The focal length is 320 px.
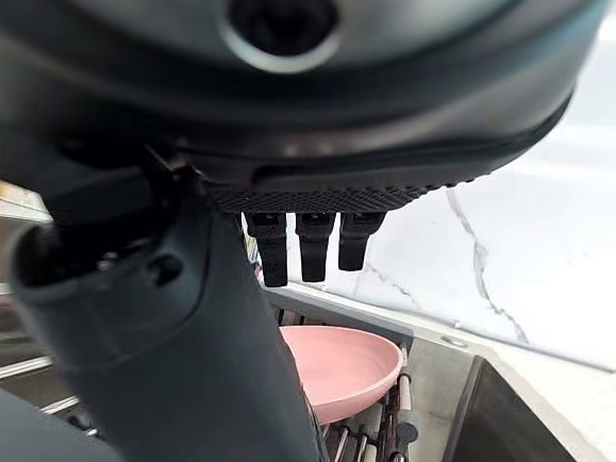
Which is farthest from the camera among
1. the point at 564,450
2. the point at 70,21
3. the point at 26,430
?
the point at 564,450

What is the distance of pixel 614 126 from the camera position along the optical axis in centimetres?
41.9

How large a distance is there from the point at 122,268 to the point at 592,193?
0.56 meters

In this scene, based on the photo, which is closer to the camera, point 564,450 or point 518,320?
point 564,450

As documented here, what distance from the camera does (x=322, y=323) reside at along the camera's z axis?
1.341 ft

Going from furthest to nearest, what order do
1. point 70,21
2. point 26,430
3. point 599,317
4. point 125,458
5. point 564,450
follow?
point 599,317, point 564,450, point 26,430, point 125,458, point 70,21

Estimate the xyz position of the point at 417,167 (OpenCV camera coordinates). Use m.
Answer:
(0.021, -0.012, 0.062)

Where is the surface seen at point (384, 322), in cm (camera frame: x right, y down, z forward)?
(9.3, 11.1, 38.8)

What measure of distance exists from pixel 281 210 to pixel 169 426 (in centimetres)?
5.5

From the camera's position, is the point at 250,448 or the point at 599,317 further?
the point at 599,317

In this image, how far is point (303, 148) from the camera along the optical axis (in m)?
0.06

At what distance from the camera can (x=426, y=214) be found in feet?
1.64

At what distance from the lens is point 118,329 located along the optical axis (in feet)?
0.17

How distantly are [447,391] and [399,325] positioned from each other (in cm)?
8.5

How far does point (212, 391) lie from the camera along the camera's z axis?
0.209ft

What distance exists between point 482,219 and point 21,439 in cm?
51.8

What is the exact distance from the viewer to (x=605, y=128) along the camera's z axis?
0.42m

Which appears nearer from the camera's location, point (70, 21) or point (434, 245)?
point (70, 21)

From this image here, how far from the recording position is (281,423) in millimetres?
79

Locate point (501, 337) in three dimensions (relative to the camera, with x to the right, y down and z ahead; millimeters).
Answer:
(285, 158, 470)

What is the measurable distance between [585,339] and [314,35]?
0.57 metres

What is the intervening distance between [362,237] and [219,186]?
0.289 ft

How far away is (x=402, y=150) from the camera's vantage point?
59 mm
